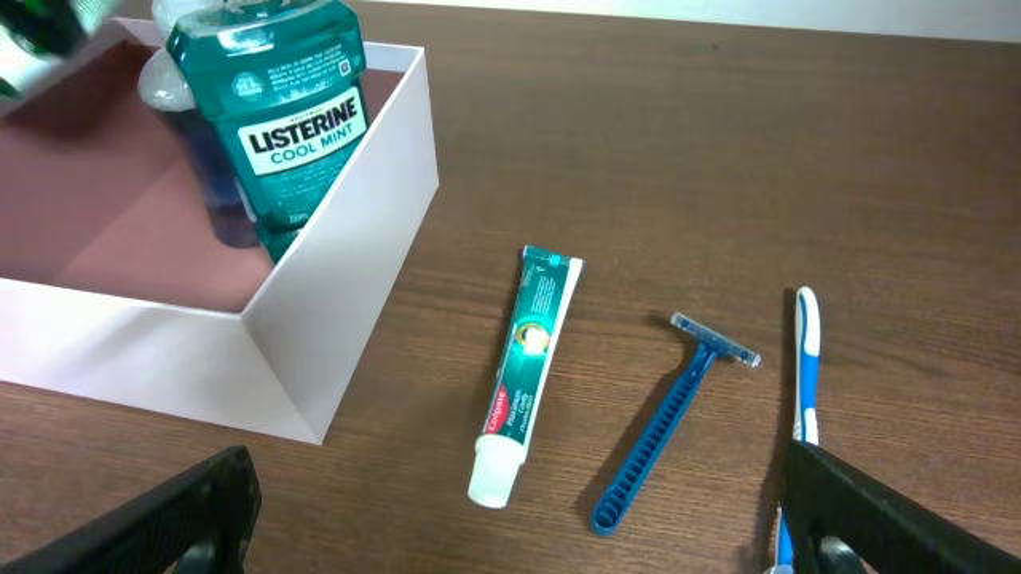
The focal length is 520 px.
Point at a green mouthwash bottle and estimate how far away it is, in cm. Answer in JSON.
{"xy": [267, 55], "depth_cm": 20.5}
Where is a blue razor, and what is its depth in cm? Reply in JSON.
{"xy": [718, 345], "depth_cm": 25.2}
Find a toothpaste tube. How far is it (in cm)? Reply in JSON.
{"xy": [551, 271], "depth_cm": 28.3}
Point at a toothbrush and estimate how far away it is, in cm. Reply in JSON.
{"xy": [806, 305], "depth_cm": 26.9}
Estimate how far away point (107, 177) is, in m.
0.314
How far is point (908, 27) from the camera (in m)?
0.520
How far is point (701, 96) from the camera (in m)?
0.437
